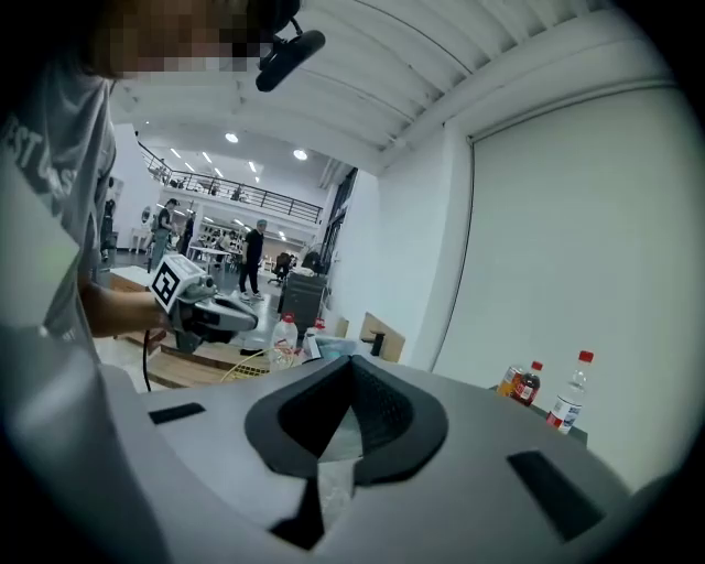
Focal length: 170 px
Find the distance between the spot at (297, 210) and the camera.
Approximately 568.4 cm
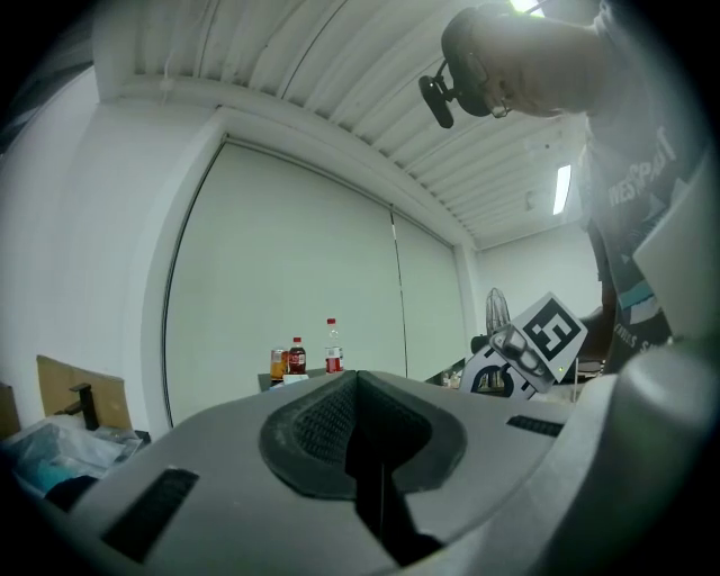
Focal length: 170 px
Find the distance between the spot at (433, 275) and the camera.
Approximately 212.0 cm
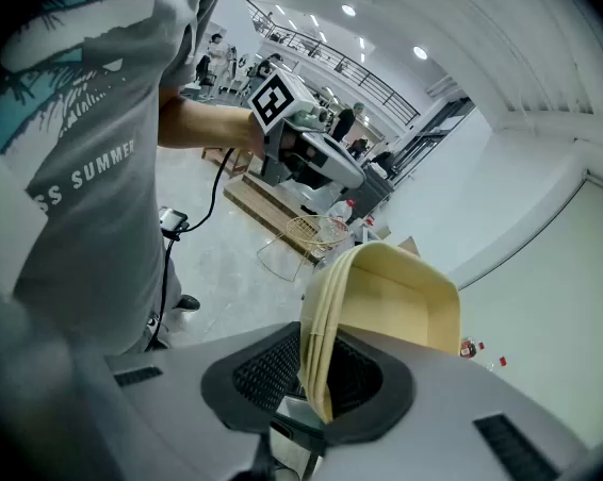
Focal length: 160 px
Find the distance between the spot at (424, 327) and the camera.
Approximately 14.2 cm
